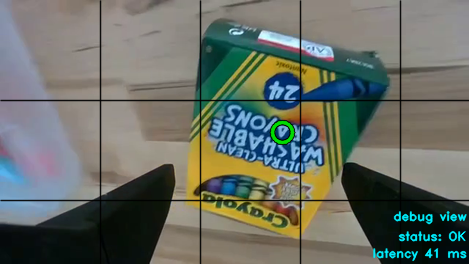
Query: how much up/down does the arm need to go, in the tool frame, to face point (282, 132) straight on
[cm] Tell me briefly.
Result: 2.1 centimeters up in the tool frame.
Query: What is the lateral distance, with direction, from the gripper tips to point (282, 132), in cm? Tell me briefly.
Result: Estimate: 0.7 centimeters right.
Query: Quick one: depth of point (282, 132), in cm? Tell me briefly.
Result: Somewhere near 9.9 centimeters.
